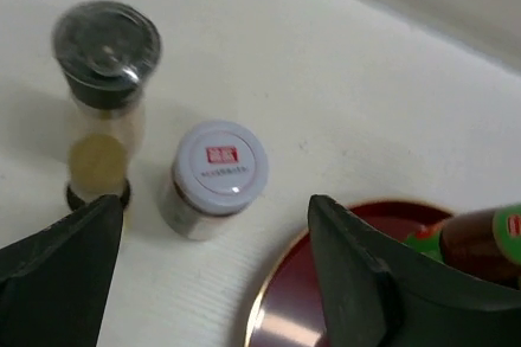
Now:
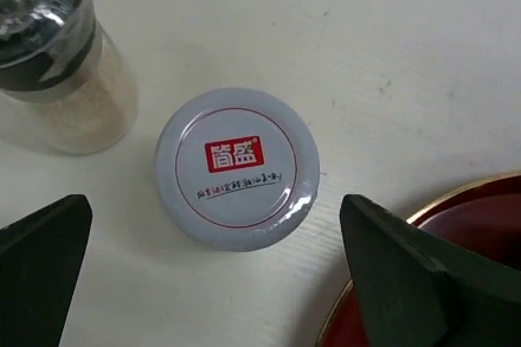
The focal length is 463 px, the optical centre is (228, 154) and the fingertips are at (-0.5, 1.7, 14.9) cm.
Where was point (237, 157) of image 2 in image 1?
[223, 156]
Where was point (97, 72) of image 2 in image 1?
[134, 112]
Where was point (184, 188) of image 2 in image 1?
[193, 170]
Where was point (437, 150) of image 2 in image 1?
[334, 185]
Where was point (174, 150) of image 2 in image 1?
[189, 149]
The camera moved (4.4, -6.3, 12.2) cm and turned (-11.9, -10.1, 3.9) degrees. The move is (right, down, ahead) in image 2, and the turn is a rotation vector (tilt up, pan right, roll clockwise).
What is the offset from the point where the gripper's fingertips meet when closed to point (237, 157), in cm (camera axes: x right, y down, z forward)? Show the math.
Match in image 1: (223, 156)
Lens distortion: small
Corrected for the turn = (223, 156) rotated by (11.9, 10.1, -3.9) degrees = (303, 55)
Shift in y = 55 - 157 = -102 px
Pixels from centre = 55 - 154 = -99 px
Depth = (focal length × move down - pixels from centre × move ahead) / shift = (463 × (-6.3) - (-99) × 12.2) / (-102) = (-2916.9 - (-1207.8)) / (-102) = -1709.1 / (-102) = 16.8 cm
Right of the camera = (x - centre x) × depth / focal length = (237 - 228) × 16.8 / 463 = 0.3 cm
Down from the camera = (y - centre y) × depth / focal length = (157 - 154) × 16.8 / 463 = 0.1 cm
Offset = (right, down, depth) - fingertips = (0.3, 0.1, 16.8) - (-0.5, 1.7, 14.9) = (0.8, -1.6, 1.9) cm
Between the fingers? no
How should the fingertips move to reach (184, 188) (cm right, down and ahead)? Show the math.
Match in image 1: (193, 170)
Lens distortion: small
Corrected for the turn = (193, 170) rotated by (11.9, 10.1, -3.9) degrees = (273, 72)
Shift in y = 72 - 188 = -116 px
Pixels from centre = 72 - 154 = -82 px
Depth = (focal length × move down - pixels from centre × move ahead) / shift = (463 × (-6.3) - (-82) × 12.2) / (-116) = (-2916.9 - (-1000.4)) / (-116) = -1916.5 / (-116) = 16.5 cm
Right of the camera = (x - centre x) × depth / focal length = (184 - 228) × 16.5 / 463 = -1.6 cm
Down from the camera = (y - centre y) × depth / focal length = (188 - 154) × 16.5 / 463 = 1.2 cm
Offset = (right, down, depth) - fingertips = (-1.6, 1.2, 16.5) - (-0.5, 1.7, 14.9) = (-1.1, -0.5, 1.6) cm
Between the fingers? maybe
